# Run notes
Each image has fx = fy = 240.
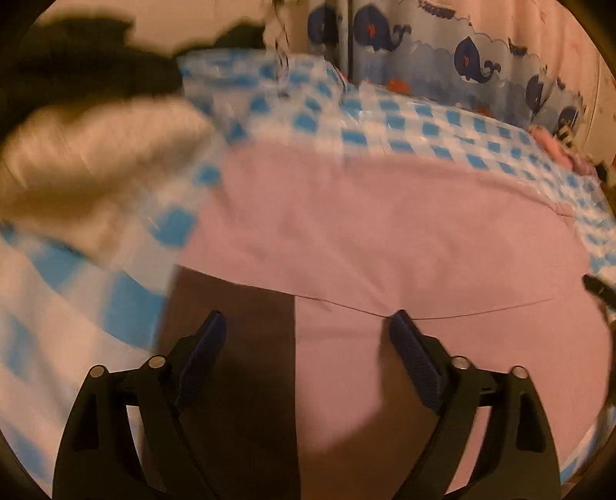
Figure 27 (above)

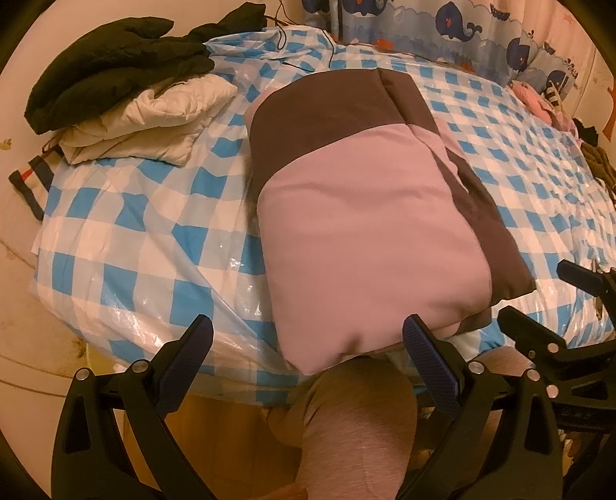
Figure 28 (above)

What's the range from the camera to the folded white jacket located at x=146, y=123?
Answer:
The depth is 249 mm.
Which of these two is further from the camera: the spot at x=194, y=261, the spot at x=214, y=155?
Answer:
The spot at x=214, y=155 is farther.
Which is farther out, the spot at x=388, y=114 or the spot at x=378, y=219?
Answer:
It would be the spot at x=388, y=114.
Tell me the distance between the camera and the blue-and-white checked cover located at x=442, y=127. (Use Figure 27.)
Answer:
Roughly 517 mm from the viewpoint.
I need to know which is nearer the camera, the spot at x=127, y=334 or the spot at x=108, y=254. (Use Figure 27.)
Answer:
The spot at x=127, y=334, it seems.
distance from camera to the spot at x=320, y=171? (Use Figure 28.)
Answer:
About 204 mm from the camera.
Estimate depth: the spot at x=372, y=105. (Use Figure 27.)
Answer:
The spot at x=372, y=105 sits about 549 mm away.
